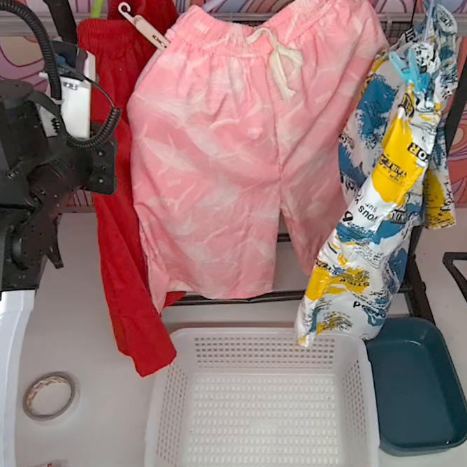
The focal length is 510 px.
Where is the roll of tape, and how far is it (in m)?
(53, 397), 0.924 m
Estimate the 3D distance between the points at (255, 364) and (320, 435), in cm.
16.7
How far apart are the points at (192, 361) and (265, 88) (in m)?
0.50
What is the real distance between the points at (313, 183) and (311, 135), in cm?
10.0
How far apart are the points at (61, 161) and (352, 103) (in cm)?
47.1
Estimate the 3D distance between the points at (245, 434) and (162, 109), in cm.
55.2
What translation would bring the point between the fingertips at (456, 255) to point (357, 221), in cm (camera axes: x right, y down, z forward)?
-13.5, -4.0, -4.2
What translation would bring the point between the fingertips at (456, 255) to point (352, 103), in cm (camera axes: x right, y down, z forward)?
-11.3, -23.5, 13.2
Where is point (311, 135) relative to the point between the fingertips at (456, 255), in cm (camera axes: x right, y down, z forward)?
-17.5, -19.1, 15.3
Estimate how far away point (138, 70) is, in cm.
62.0
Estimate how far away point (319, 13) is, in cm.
69.0
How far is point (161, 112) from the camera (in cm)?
63.7
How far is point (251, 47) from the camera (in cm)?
67.8
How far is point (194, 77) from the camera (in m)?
0.63
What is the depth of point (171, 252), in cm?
83.9
